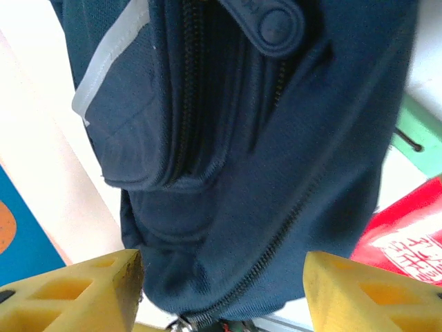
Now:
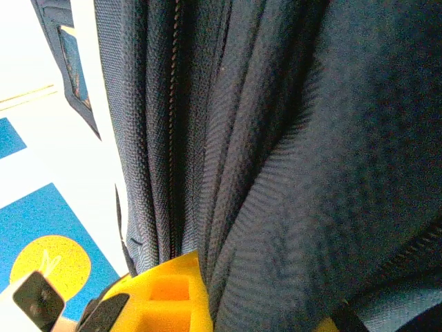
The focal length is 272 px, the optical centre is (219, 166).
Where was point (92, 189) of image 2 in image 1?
[29, 142]
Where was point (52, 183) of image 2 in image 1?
out of view
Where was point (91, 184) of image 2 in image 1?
[28, 136]
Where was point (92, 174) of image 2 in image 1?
[30, 126]
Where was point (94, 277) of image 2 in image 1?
[21, 243]
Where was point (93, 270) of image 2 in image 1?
[20, 235]
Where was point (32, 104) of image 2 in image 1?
out of view
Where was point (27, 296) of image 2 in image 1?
out of view
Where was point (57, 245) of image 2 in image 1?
out of view
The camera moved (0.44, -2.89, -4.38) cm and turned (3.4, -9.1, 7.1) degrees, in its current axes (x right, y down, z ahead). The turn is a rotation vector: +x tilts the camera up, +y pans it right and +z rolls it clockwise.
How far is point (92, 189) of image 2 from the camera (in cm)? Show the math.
In image 1: (29, 142)
Lens distortion: small
Without the rotation = (29, 142) rotated by (-3.4, 9.1, -7.1) degrees = (87, 179)
Disparity in y = 179 - 189 = -10 px
Pixels from centre = 179 - 166 = 13 px
Depth = (focal length × move down - pixels from centre × move ahead) / disparity = (272 × (-2.89) - 13 × (-4.38)) / (-10) = (-786.08 - (-56.94)) / (-10) = -729.14 / (-10) = 72.9 cm
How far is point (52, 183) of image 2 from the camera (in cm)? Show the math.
In image 1: out of view, so can't triangulate
Estimated depth ≈ 69.6 cm
